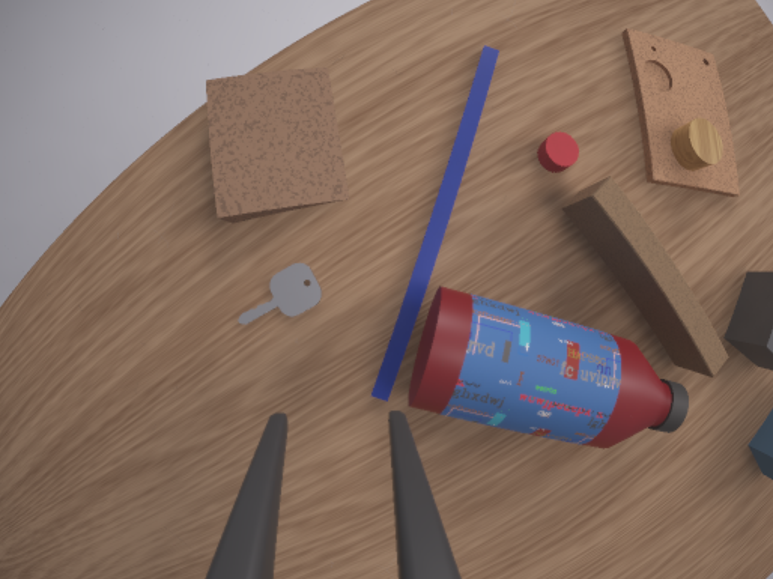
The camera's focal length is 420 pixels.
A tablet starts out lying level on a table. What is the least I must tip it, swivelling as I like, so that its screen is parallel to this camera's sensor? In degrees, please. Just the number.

2

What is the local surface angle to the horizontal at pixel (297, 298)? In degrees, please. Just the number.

0

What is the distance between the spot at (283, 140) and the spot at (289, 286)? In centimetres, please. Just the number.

8.5

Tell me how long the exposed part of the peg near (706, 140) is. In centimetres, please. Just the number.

2.1

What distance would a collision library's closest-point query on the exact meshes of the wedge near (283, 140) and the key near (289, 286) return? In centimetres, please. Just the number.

3.1

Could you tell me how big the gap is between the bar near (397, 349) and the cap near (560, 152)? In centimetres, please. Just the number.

3.9

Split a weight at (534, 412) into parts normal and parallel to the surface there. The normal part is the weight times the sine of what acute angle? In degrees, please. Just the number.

63

